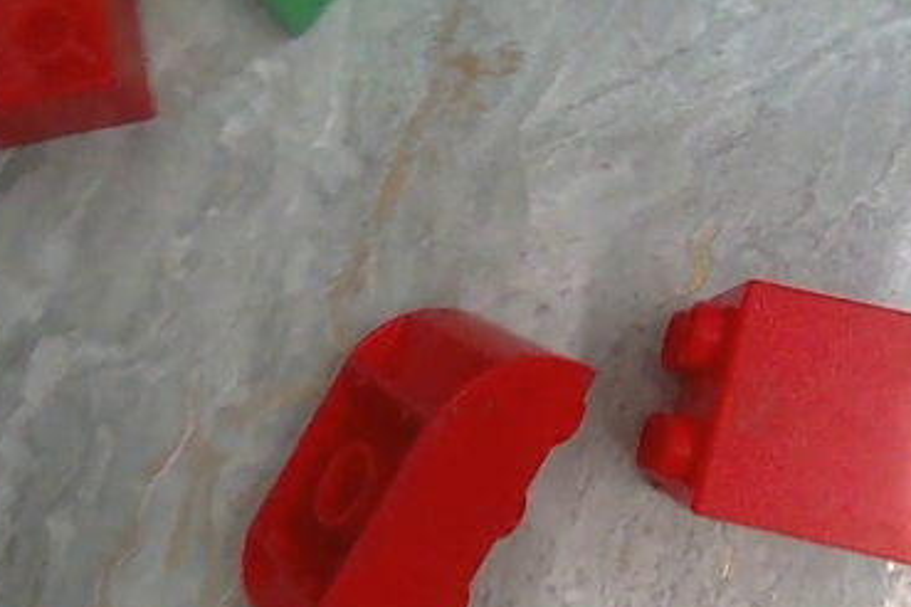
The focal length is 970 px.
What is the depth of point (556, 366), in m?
0.129
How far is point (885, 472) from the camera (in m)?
0.124
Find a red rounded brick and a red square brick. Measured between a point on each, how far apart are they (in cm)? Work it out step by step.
Red rounded brick: pixel (411, 509), depth ≈ 12.7 cm
Red square brick: pixel (855, 423), depth ≈ 12.4 cm
Offset across the image ≈ 5.8 cm
Depth offset = 12.7 - 12.4 = 0.3 cm
Total distance = √(offset across the image² + depth offset²) = √(5.8² + 0.3²) = 5.8 cm
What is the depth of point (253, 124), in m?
0.161
